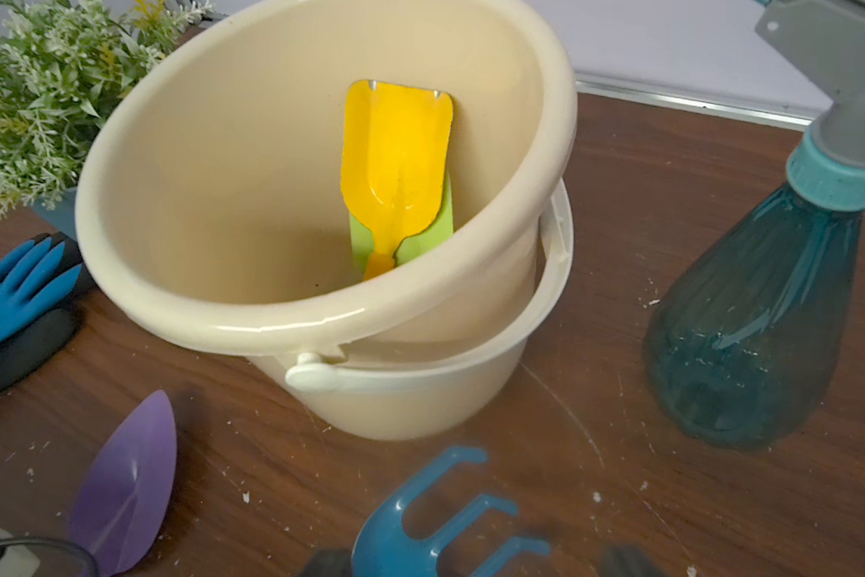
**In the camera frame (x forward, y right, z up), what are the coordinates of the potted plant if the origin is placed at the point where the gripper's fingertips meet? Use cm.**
(20.5, -25.2, 15.5)

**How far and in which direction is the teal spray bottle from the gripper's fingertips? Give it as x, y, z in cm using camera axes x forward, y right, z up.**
(13.4, 13.0, 3.0)

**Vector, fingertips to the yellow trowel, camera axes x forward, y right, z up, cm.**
(21.9, -3.6, 14.6)

